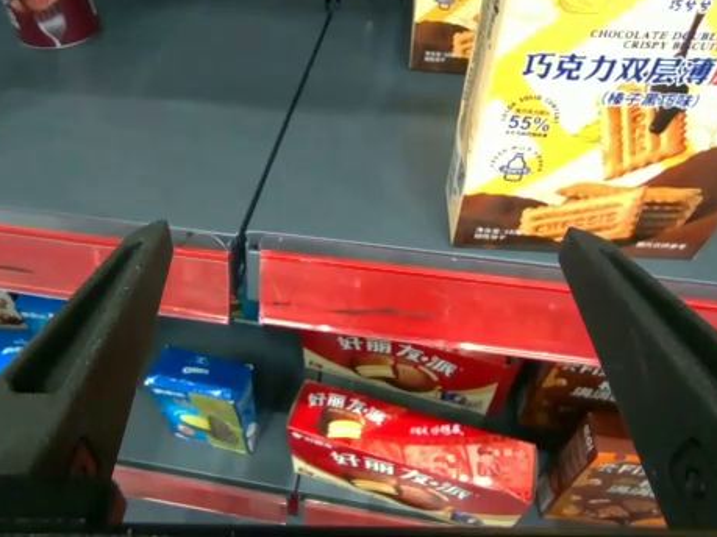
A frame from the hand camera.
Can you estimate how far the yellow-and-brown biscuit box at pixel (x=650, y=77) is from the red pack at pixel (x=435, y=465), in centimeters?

About 41.1 centimeters, straight-line.

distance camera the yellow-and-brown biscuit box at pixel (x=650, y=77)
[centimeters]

Looks like 18.4 centimeters.

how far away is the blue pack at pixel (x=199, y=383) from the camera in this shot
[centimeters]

Depth: 53.7 centimeters.

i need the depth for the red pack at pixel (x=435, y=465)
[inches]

Looks like 19.4 inches.

